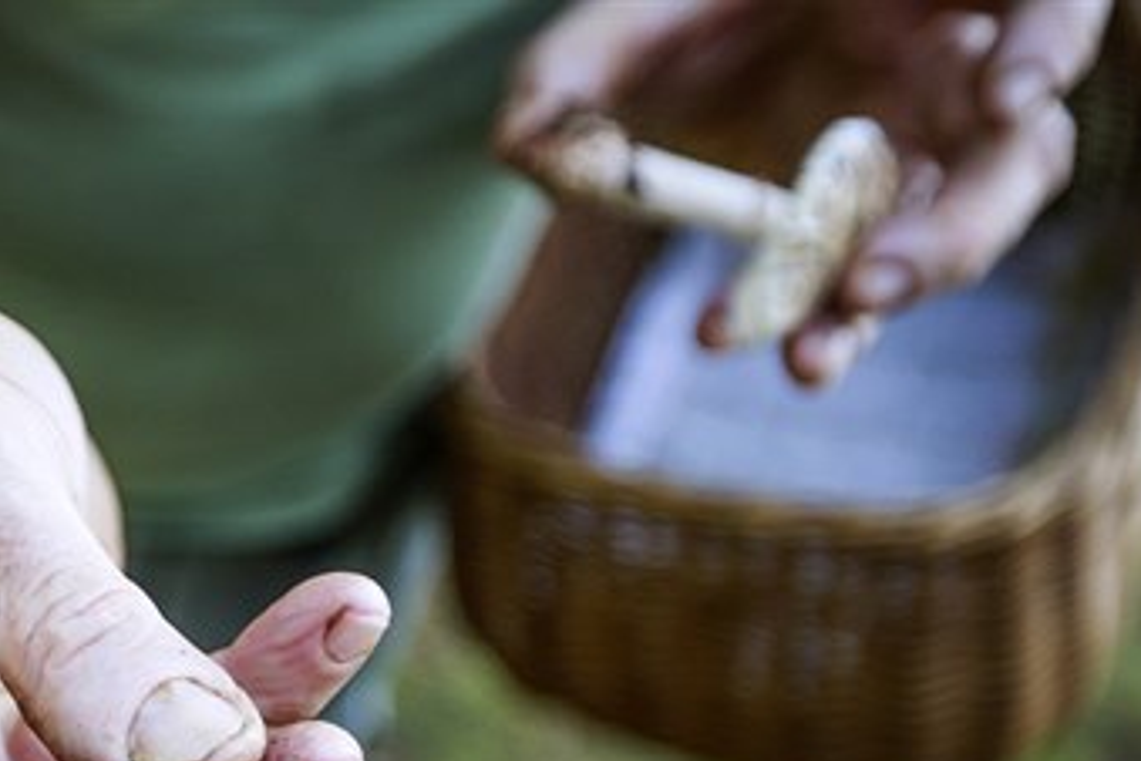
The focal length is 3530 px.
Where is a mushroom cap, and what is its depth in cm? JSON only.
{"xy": [812, 234], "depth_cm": 62.4}
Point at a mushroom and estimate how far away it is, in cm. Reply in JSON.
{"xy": [738, 210], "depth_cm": 62.4}
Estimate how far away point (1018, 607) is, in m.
0.712
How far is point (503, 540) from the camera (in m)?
0.740
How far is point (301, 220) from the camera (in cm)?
68.1
